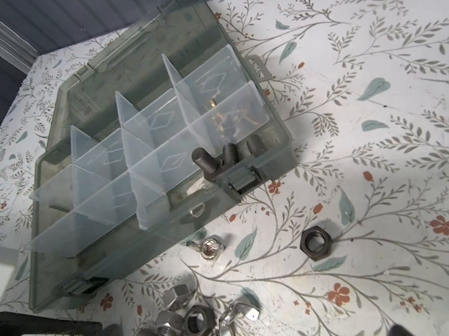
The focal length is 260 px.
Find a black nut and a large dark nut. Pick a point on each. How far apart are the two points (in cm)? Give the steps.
Black nut: at (314, 236), depth: about 22.7 cm
Large dark nut: at (199, 316), depth: about 24.1 cm
Difference in the image plane: about 12.4 cm
Depth difference = 24.1 - 22.7 = 1.4 cm
Distance = sqrt(difference in the image plane^2 + depth difference^2) = sqrt(12.4^2 + 1.4^2) = 12.5 cm
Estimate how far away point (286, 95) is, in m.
0.296
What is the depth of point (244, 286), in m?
0.236
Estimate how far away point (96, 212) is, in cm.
28.7
